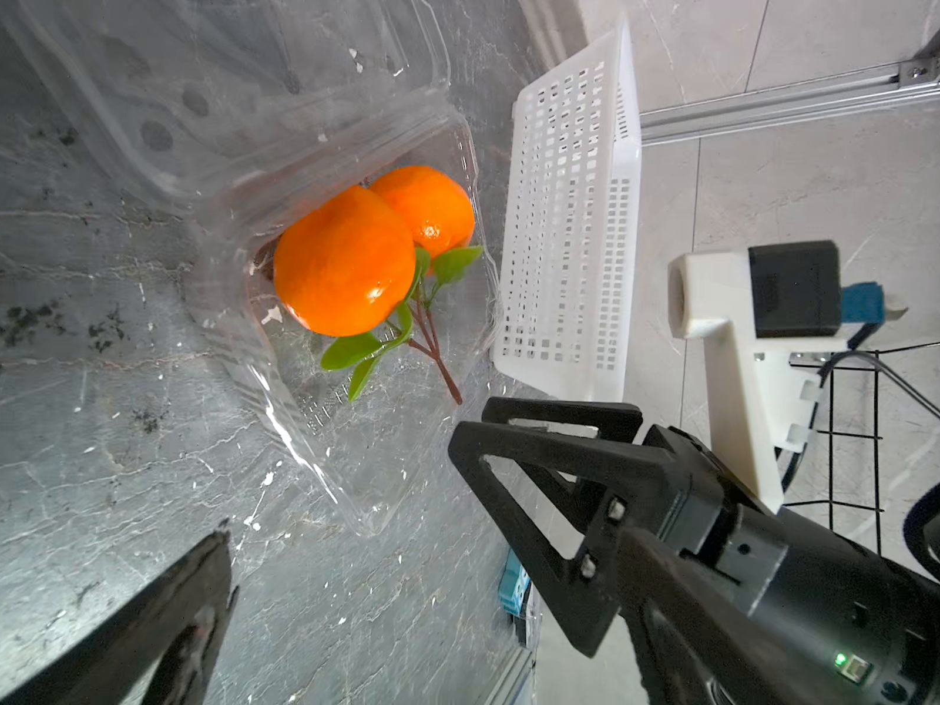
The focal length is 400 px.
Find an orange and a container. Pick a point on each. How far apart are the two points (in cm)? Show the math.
Orange: at (344, 260), depth ≈ 15.0 cm
Container: at (238, 108), depth ≈ 16.4 cm
Offset in the image plane ≈ 7.7 cm
Depth offset = 16.4 - 15.0 = 1.4 cm
Straight-line distance = √(offset in the image plane² + depth offset²) = √(7.7² + 1.4²) = 7.8 cm
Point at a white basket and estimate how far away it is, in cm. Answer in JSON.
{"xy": [560, 346], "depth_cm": 33.5}
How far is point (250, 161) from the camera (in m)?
0.17
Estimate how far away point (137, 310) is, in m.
0.14
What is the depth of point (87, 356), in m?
0.13
